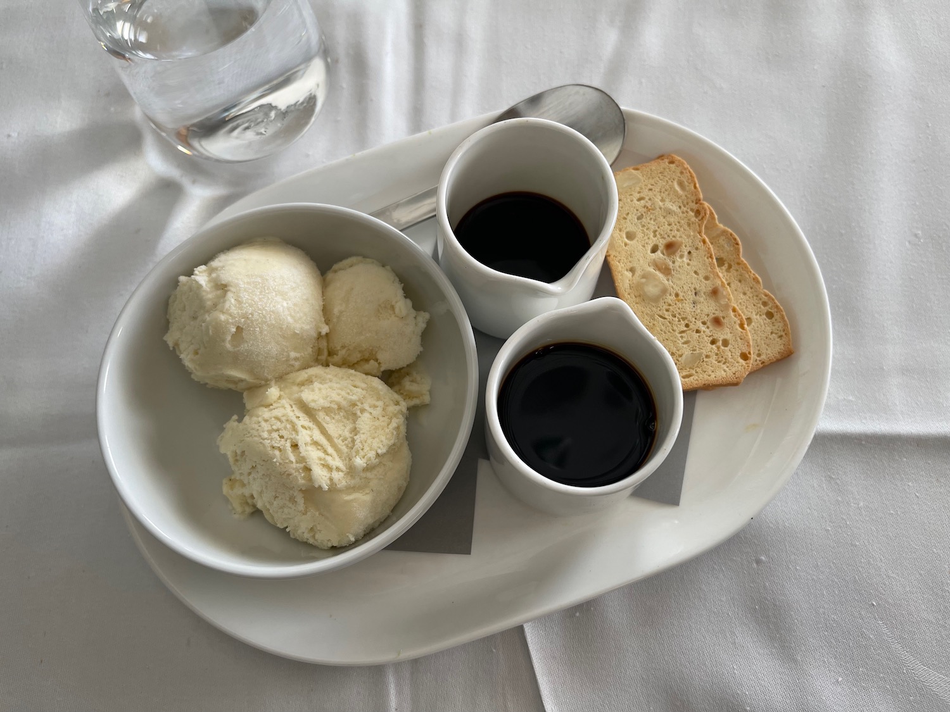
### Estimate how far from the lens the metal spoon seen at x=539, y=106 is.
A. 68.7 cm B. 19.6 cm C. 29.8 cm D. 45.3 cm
C

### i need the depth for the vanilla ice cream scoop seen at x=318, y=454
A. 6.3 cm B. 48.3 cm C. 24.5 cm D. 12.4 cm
C

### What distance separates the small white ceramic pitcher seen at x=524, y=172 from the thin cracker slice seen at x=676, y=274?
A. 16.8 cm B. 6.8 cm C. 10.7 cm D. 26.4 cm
B

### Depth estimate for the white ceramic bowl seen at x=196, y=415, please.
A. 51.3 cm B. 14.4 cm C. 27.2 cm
C

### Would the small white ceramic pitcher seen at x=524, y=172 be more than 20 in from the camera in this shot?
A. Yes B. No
B

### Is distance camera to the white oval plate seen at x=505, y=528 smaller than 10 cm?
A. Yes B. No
B

